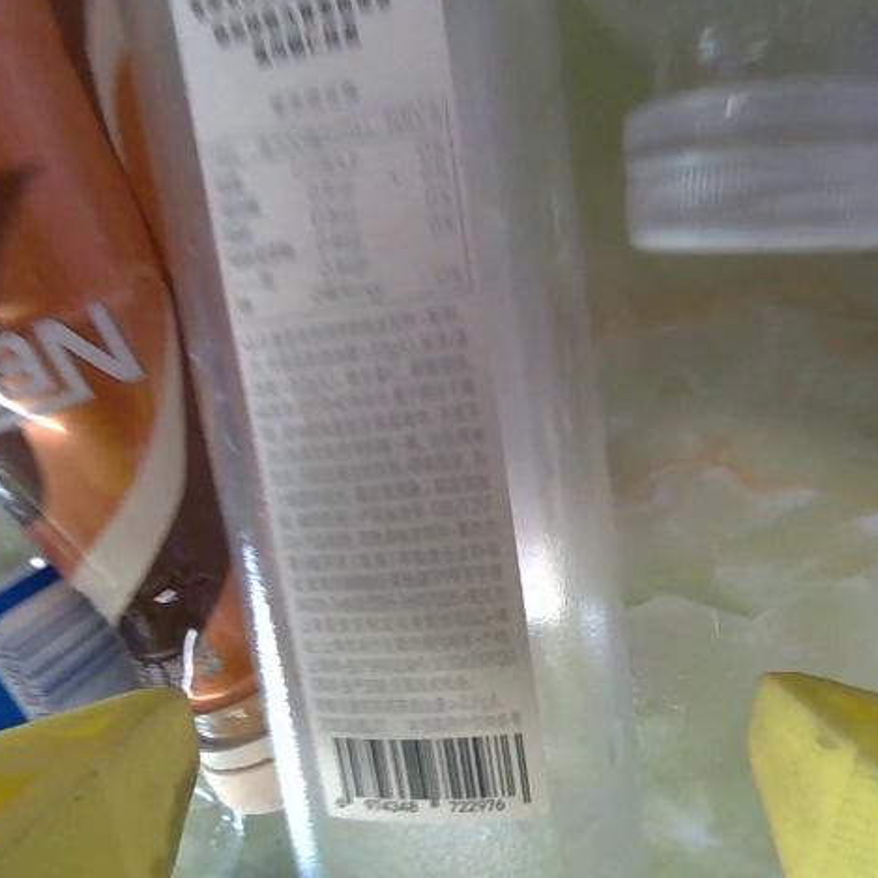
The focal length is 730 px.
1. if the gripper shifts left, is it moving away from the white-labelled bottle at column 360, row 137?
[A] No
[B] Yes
A
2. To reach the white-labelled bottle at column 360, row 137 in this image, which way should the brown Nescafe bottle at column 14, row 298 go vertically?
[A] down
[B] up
B
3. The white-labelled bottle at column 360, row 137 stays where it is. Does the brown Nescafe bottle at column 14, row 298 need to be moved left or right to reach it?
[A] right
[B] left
A
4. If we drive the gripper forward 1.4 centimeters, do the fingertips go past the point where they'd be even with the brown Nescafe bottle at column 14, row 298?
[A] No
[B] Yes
A
